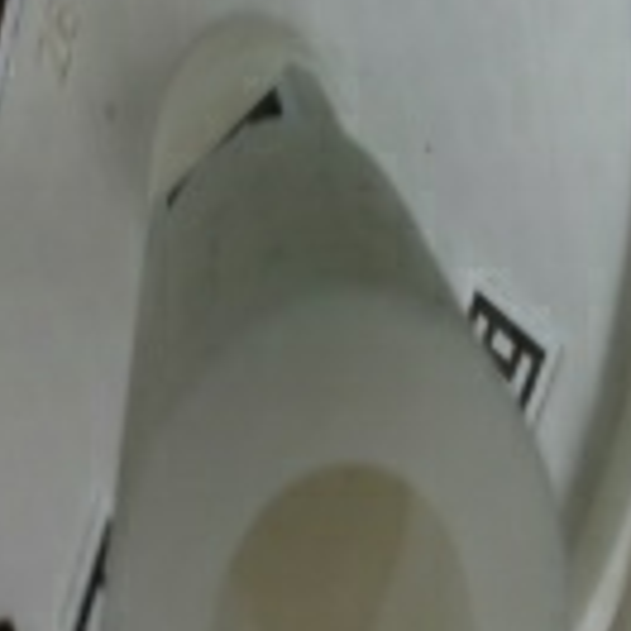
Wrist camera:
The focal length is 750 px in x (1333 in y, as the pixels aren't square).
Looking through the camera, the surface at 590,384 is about 18.0 cm away.
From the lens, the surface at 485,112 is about 16.5 cm away.
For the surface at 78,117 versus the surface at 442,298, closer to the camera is the surface at 442,298.
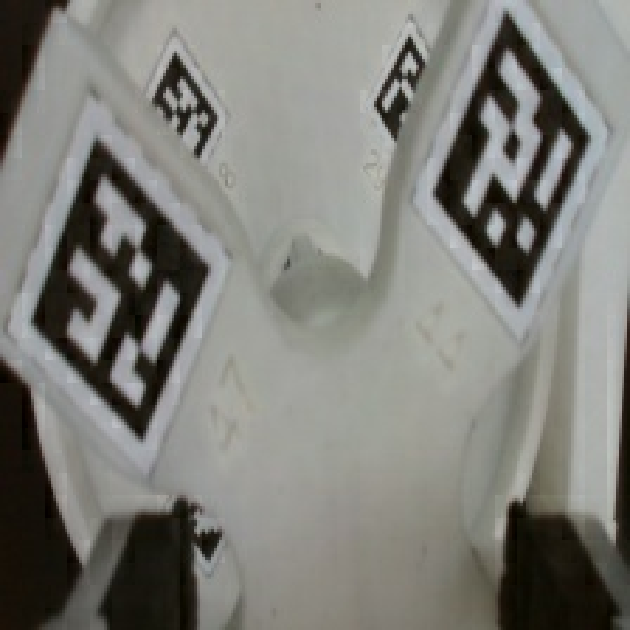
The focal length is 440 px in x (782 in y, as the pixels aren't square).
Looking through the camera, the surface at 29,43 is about 16.5 cm away.
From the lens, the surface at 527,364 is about 19.2 cm away.
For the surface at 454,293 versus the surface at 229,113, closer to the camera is the surface at 454,293.
